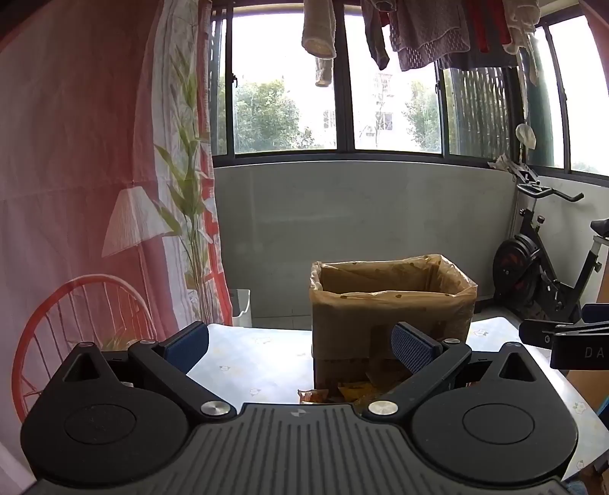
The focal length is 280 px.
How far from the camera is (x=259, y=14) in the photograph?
1406mm

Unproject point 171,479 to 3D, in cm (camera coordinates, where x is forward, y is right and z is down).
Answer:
(3.6, -2.3, 4.0)

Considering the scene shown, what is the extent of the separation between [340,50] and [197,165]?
4.690ft

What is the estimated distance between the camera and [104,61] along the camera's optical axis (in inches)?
13.61

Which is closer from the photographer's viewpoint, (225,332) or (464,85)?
(225,332)

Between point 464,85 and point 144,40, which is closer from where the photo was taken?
point 144,40

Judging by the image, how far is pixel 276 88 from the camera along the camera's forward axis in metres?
1.595

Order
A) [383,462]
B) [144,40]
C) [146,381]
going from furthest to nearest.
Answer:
[144,40] > [146,381] > [383,462]

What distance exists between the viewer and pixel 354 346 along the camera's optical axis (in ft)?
1.566

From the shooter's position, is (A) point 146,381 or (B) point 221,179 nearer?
(A) point 146,381

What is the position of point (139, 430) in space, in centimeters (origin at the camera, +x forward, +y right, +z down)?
(4.7, -3.5, 3.8)

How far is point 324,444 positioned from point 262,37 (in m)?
2.072

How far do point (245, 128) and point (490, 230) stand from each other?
6.166ft

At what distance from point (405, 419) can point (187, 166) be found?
2.759ft

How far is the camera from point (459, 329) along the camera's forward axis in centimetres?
45.0

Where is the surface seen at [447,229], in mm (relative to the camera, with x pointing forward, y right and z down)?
(1768, 1015, -189)

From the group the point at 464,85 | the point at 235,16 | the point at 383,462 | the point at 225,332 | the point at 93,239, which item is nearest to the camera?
the point at 383,462

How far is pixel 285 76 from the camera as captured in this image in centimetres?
157.1

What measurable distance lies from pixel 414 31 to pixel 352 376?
164.8 cm

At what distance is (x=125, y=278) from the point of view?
48.8 centimetres

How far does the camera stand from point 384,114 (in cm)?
168.0

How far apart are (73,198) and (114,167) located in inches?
4.93

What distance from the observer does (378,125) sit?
5.583 ft
